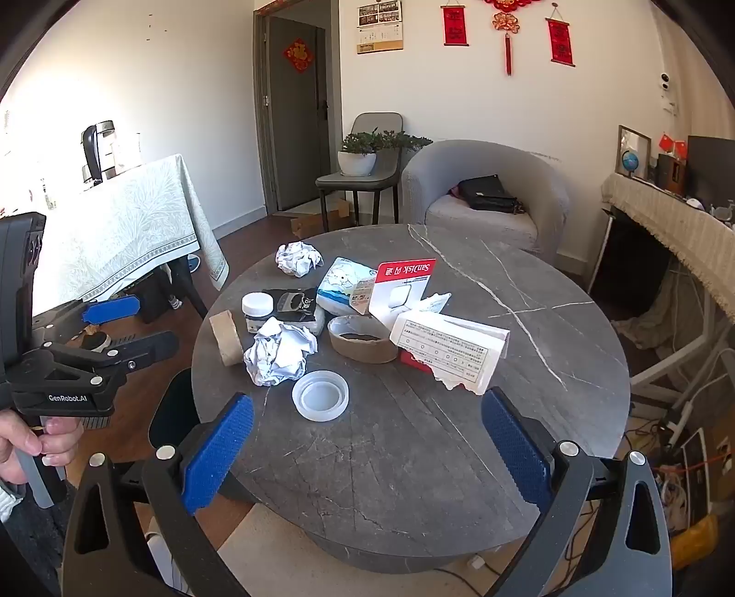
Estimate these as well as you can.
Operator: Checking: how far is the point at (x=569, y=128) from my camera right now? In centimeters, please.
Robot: 100.6 centimeters
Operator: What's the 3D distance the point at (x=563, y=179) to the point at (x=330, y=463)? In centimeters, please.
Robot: 175.8 centimeters
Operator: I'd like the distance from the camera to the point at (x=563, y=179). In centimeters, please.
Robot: 119.2 centimeters
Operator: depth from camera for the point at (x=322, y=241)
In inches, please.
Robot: 17.5 inches
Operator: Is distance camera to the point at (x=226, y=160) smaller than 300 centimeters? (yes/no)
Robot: Yes
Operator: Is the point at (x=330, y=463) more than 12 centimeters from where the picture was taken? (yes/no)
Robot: Yes
